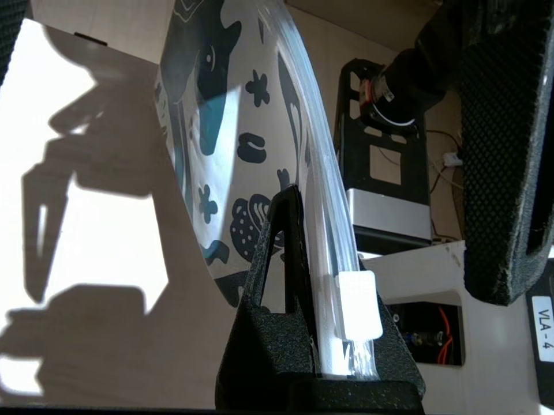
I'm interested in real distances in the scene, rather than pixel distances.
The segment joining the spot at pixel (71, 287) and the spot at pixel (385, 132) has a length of 47.1 centimetres.
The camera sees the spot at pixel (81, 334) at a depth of 20.9 centimetres.
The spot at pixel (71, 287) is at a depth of 21.3 centimetres.
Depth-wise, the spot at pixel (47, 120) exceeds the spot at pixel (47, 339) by 3.1 centimetres.
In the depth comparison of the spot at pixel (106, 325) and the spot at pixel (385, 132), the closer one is the spot at pixel (106, 325).
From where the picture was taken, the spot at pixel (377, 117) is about 54.2 centimetres away.
